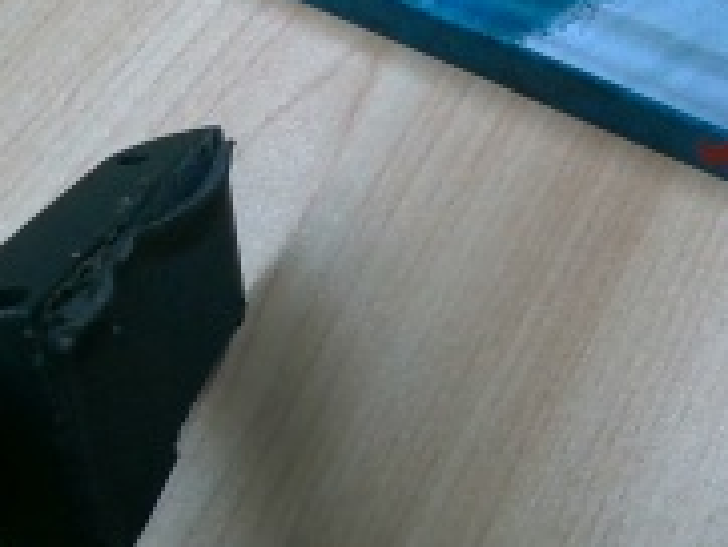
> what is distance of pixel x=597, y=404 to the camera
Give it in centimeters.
9.8
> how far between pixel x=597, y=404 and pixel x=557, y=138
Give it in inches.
1.4
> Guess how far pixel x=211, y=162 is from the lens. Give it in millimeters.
88
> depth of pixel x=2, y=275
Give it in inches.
2.7
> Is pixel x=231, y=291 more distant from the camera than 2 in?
Yes
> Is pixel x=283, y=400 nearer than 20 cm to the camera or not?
Yes
